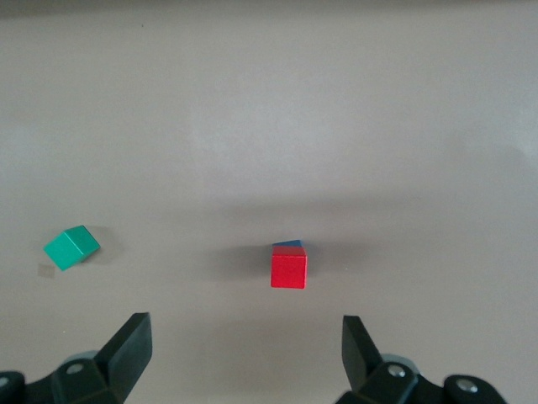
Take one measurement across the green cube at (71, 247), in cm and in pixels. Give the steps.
Physical span ≈ 5.1 cm
Opposite edges: (61, 234), (81, 260)
Span in pixels = √((81 − 61)² + (260 − 234)²) = 33 px
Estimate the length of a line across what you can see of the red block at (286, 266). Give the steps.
Physical span ≈ 5.0 cm
Opposite edges: (271, 266), (306, 268)
Span in pixels = √((306 − 271)² + (268 − 266)²) = 35 px
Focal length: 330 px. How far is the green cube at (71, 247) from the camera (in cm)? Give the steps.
Distance = focal length × physical span / span in pixels = 330 × 5.1 / 33 = 51.0 cm
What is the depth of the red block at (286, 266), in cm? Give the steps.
Distance = focal length × physical span / span in pixels = 330 × 5.0 / 35 = 47.1 cm
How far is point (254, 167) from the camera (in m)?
0.540
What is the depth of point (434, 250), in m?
0.551
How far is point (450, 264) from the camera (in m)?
0.554
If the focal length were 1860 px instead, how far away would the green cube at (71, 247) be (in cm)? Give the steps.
Distance = focal length × physical span / span in pixels = 1860 × 5.1 / 33 = 287.5 cm
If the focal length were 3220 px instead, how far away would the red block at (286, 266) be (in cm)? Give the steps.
Distance = focal length × physical span / span in pixels = 3220 × 5.0 / 35 = 460.0 cm
